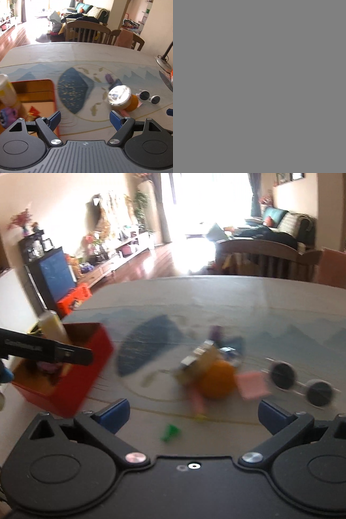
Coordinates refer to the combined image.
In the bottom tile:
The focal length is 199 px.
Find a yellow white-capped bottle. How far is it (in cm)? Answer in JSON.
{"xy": [54, 330], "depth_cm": 33.2}
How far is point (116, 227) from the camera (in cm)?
299.1
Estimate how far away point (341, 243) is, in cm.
138.6
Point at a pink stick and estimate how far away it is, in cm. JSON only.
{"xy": [197, 403], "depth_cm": 26.2}
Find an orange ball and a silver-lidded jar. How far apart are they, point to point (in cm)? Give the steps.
Orange ball: at (217, 383), depth ≈ 24.9 cm
Silver-lidded jar: at (199, 359), depth ≈ 25.2 cm
Offset across the image ≈ 3.9 cm
Depth offset = 25.2 − 24.9 = 0.3 cm
Distance = √(offset across the image² + depth offset²) = √(3.9² + 0.3²) = 3.9 cm
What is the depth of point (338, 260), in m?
0.700
